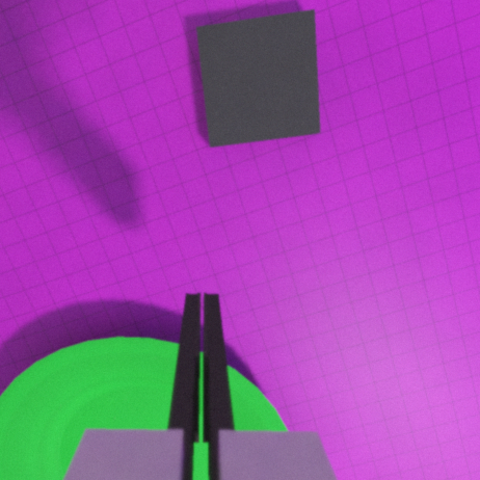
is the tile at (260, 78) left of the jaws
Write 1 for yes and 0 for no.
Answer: 0
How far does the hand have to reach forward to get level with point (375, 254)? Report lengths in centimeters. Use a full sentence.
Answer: Projected onto the approach axis, the distance from the fingertips to point (375, 254) comes to 4.5cm.
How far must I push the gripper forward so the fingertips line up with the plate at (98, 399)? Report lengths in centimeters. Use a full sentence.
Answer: The axial distance from the jaws to the plate at (98, 399) is 4.5cm.
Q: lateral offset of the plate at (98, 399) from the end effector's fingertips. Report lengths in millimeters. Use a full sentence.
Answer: Lining my fingers up with the plate at (98, 399) takes a sideways move of 54mm left.
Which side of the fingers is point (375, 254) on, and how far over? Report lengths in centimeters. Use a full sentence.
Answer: I need to move sideways to line up with point (375, 254), and the move is 8.1cm right.
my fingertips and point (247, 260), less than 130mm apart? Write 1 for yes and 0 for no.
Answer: 1
